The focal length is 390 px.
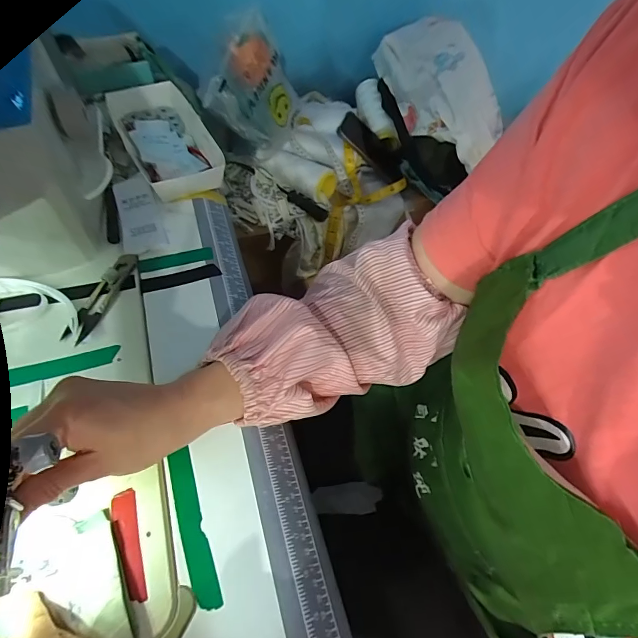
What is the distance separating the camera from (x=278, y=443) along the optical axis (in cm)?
32.6

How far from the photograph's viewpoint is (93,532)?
273 millimetres

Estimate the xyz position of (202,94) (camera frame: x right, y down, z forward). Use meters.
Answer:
(-0.177, -0.343, 0.589)

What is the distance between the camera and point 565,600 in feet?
0.631

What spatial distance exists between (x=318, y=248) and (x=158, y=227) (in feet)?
1.138

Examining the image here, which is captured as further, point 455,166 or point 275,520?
point 455,166

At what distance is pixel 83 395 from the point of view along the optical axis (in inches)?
9.46

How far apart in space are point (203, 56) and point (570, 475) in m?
0.823

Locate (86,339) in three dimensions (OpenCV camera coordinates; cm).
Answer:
(-21.4, 1.9, 35.6)

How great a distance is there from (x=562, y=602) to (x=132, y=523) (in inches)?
10.75

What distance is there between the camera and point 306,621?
10.20 inches

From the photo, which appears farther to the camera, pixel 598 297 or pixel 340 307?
pixel 340 307

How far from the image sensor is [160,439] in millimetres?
258

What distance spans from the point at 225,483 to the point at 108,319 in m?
0.191

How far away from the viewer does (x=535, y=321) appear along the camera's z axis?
22.0 centimetres

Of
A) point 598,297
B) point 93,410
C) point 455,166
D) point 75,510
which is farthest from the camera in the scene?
point 455,166

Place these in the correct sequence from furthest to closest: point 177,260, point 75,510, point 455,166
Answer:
point 455,166, point 177,260, point 75,510

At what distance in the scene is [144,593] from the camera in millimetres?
261

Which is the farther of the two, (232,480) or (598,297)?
(232,480)

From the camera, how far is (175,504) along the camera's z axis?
28.5 cm

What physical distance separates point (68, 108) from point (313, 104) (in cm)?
55.6

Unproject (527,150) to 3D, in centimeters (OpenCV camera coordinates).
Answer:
(11.8, -9.5, 21.8)

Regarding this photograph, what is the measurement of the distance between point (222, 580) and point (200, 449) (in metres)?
0.089
